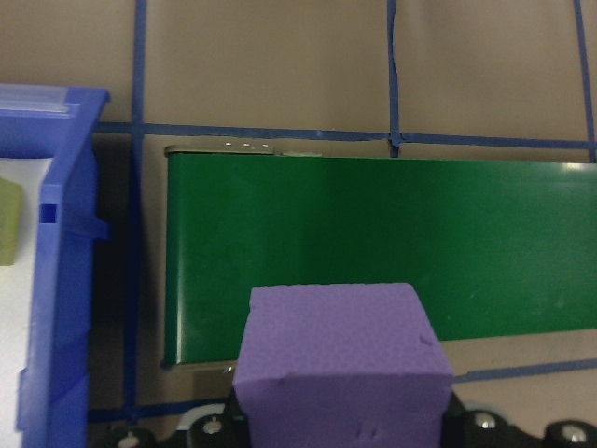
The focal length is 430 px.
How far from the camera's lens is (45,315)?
242mm

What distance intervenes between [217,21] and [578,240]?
0.38m

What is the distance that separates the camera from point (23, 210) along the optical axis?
323 millimetres

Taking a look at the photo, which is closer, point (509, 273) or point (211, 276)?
point (211, 276)

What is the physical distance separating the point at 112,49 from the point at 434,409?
38.9 centimetres

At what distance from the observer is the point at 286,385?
13.4cm

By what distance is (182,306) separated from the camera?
30.6 centimetres

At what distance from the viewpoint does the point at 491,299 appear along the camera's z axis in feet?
1.17

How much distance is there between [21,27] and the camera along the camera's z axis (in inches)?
14.56

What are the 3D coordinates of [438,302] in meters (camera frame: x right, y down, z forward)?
(0.109, 0.063, 0.346)

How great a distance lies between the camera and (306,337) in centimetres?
14.9

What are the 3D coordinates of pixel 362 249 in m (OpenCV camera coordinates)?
(0.047, 0.020, 0.338)

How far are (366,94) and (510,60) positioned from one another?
0.569 feet

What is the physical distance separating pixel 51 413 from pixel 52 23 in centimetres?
32.0

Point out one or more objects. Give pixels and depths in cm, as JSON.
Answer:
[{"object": "belt", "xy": [392, 252], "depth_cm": 34.3}, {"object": "block", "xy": [340, 364], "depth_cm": 13.7}]

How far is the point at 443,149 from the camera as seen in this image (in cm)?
43.8

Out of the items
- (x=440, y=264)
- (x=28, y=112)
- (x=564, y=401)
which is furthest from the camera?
(x=564, y=401)

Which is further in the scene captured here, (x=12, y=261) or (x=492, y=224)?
(x=492, y=224)
